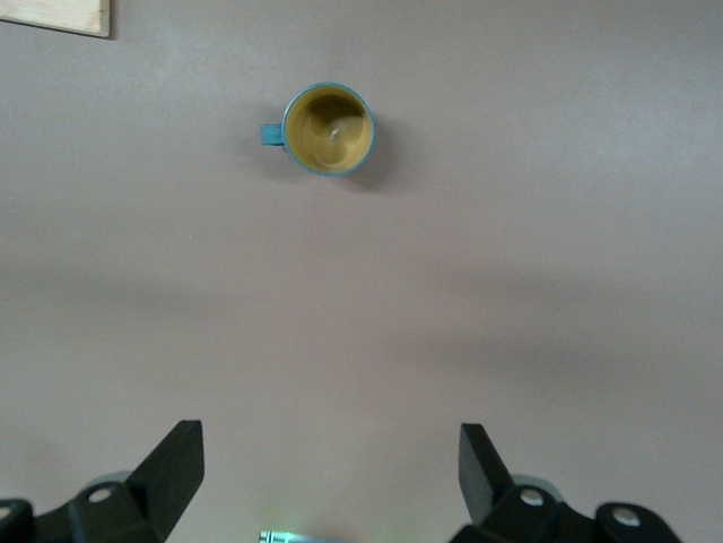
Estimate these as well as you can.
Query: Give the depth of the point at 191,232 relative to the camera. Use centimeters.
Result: 51.6 cm
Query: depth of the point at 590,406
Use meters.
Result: 0.565 m
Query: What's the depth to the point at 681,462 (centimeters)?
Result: 58.5 cm
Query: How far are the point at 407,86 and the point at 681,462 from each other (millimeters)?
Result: 606 mm
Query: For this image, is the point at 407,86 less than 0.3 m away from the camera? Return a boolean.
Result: false
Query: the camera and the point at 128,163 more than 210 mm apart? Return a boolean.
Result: true
